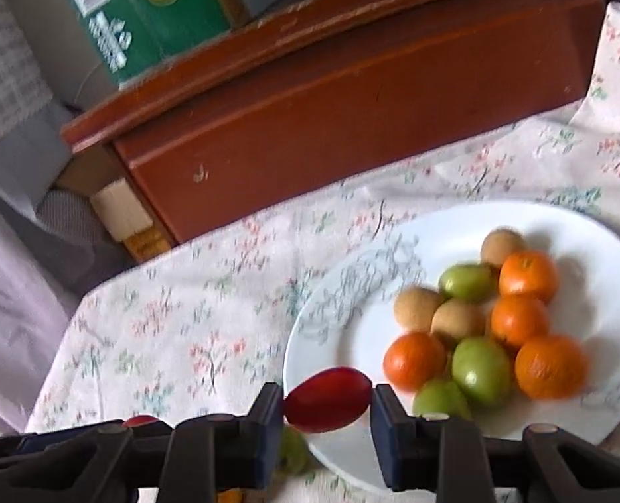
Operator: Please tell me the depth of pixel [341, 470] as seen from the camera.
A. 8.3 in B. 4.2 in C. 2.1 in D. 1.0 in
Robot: A. 8.3 in
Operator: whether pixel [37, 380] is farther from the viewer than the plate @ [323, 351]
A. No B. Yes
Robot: B. Yes
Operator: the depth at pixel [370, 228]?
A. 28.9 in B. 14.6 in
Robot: B. 14.6 in
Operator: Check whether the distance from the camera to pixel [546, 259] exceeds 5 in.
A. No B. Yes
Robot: B. Yes
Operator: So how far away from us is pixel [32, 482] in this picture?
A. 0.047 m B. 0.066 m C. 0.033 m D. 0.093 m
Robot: B. 0.066 m
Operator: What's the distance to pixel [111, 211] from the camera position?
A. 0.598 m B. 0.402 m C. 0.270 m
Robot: A. 0.598 m
